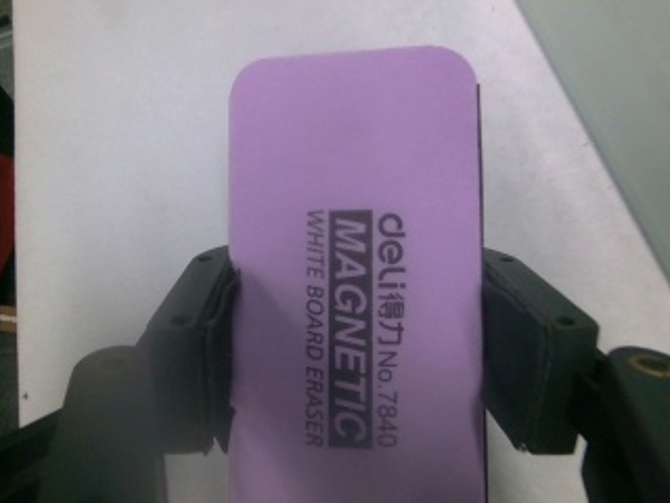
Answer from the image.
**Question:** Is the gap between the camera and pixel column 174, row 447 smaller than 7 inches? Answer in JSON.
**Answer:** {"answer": true}

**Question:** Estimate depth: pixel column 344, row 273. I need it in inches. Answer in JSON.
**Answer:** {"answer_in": 3.5}

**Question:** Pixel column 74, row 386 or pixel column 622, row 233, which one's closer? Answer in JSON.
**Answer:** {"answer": "pixel column 74, row 386"}

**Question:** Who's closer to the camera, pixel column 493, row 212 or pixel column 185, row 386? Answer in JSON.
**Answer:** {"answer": "pixel column 185, row 386"}

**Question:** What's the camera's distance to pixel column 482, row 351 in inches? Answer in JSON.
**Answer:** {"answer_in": 3.4}

